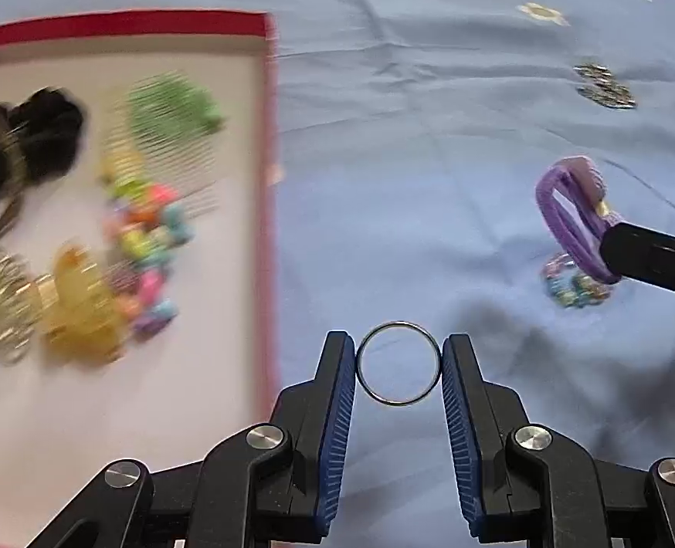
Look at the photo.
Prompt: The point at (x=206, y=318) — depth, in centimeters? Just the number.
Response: 18.7

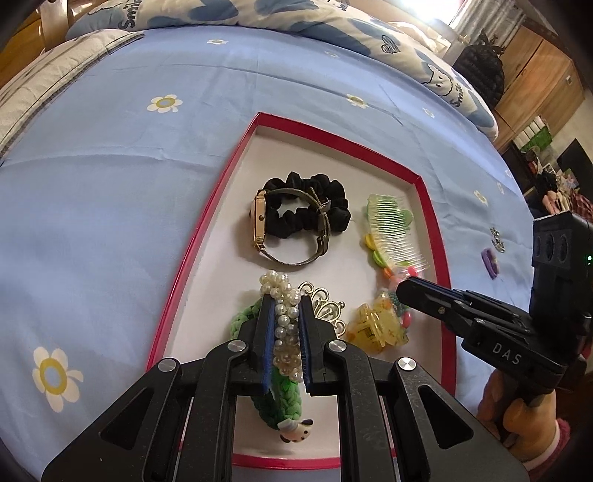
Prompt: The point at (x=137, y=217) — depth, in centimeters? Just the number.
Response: 15.0

